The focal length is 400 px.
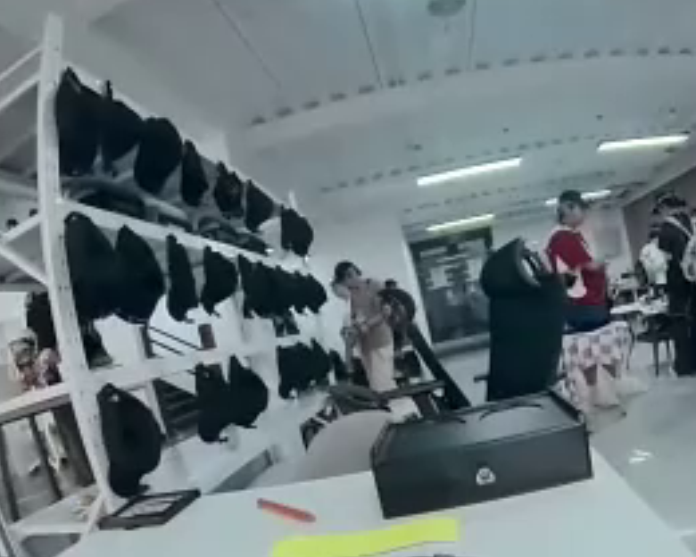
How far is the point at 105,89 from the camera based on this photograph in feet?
3.606

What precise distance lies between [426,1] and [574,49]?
1.379 m

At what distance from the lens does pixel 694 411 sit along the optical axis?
1.808m

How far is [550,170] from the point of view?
13.507 feet

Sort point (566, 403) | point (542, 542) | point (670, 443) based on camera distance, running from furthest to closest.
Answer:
point (670, 443) → point (566, 403) → point (542, 542)

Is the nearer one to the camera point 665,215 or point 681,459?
point 681,459

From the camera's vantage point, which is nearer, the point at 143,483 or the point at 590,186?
the point at 143,483

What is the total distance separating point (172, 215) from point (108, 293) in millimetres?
678

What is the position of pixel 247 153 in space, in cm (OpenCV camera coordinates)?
(-85.1, -105.1, 347.4)

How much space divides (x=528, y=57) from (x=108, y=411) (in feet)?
11.402

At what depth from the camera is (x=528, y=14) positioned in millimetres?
2388

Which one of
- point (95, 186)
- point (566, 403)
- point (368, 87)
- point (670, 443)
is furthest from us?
point (368, 87)

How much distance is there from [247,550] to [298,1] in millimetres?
2562

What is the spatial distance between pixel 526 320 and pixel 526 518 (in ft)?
2.709

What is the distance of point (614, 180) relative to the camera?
4020 millimetres

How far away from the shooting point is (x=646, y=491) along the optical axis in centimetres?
123.2

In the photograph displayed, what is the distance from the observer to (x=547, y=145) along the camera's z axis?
4071 millimetres

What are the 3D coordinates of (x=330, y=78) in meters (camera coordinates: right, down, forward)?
(-0.160, -1.472, 2.968)

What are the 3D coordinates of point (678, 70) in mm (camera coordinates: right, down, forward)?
(2718, -1975, 2704)

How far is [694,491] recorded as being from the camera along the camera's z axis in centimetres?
109.5

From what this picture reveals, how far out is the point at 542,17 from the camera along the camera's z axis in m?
2.401

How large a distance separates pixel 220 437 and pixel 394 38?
2605mm
